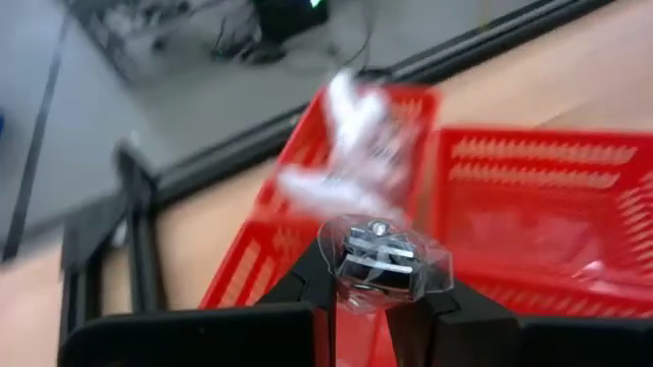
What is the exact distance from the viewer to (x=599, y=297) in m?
0.171

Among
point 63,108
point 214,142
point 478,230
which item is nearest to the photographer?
point 478,230

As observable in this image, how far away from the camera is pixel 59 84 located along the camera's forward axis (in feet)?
8.466

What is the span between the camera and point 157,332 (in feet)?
0.118

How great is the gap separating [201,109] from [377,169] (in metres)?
1.992

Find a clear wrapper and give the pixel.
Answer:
(380, 253)

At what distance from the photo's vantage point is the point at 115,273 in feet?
0.972

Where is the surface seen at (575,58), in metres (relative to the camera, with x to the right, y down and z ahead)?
(0.277, -0.144, 0.367)

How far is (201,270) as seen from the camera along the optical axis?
286 millimetres

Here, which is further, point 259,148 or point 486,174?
point 259,148

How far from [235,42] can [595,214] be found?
2.587 m

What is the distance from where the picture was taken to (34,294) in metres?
0.293

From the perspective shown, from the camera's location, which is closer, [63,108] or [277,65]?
[277,65]

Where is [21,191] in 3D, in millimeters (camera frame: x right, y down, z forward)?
(-1741, 24, 1854)

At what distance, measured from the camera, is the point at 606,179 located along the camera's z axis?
24.9 cm

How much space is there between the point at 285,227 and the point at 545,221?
0.200m

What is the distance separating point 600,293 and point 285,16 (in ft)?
8.075

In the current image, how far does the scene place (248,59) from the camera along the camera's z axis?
7.445ft
